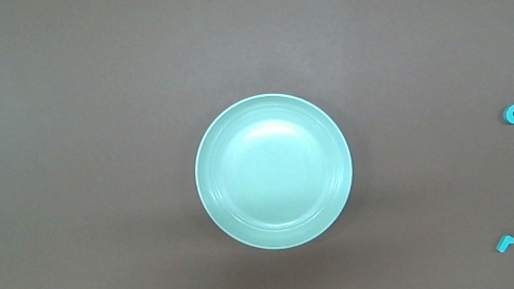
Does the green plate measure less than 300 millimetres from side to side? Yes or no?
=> yes
